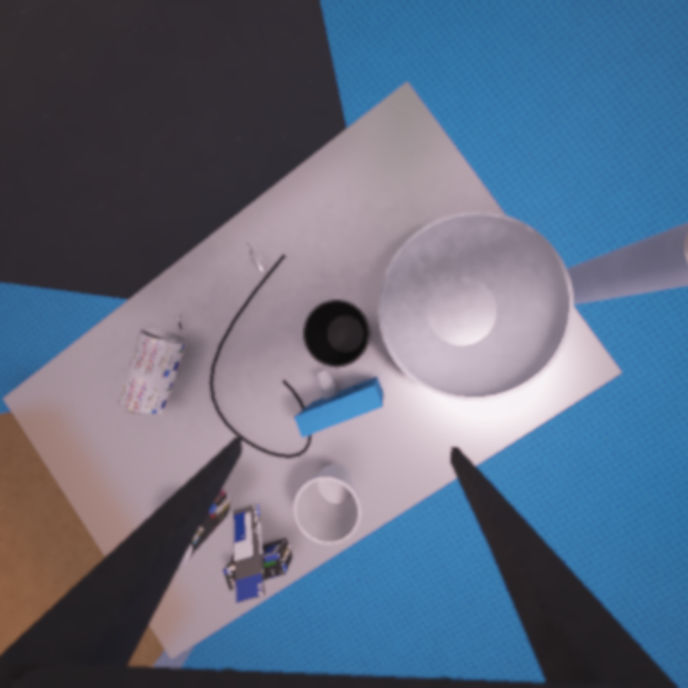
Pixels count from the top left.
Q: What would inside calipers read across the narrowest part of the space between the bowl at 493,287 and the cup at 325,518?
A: Approx. 16 cm
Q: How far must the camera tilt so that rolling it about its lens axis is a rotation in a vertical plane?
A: Approx. 82 degrees
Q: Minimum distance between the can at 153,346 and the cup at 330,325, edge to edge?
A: Approx. 21 cm
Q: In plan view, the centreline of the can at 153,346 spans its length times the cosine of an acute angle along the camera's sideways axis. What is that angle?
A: Approx. 71 degrees
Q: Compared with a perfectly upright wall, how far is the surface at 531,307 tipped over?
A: Approx. 50 degrees
